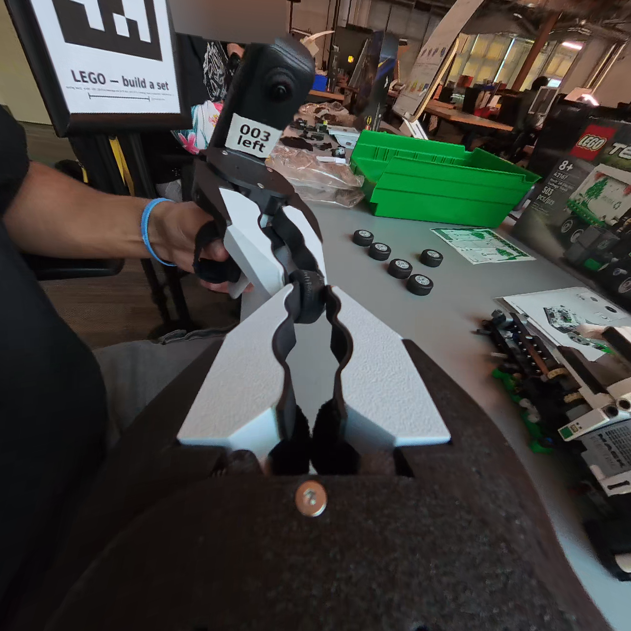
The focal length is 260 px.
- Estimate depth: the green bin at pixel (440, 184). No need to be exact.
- That's 46 cm.
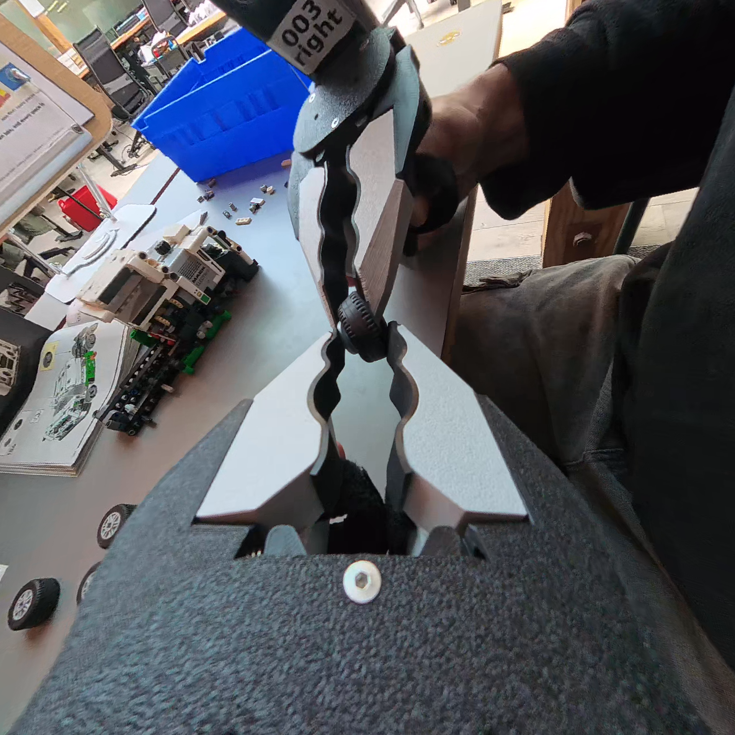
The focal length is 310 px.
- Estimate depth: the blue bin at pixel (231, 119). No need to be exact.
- That's 43 cm.
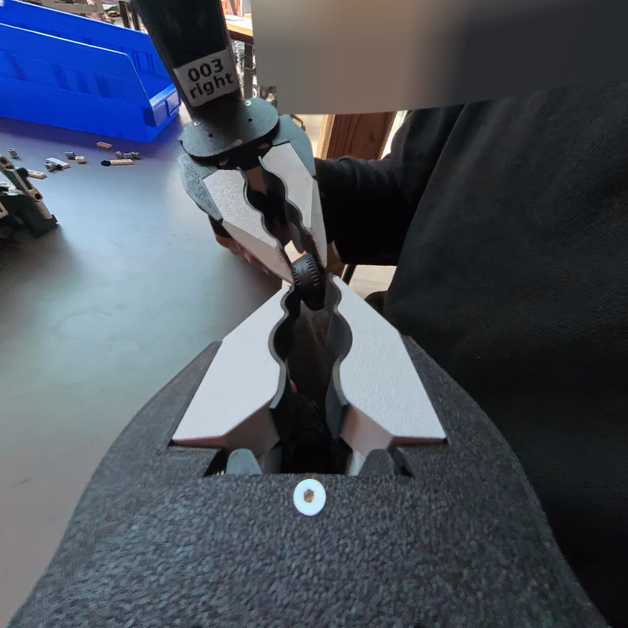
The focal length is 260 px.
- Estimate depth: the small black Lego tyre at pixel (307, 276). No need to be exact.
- That's 14 cm.
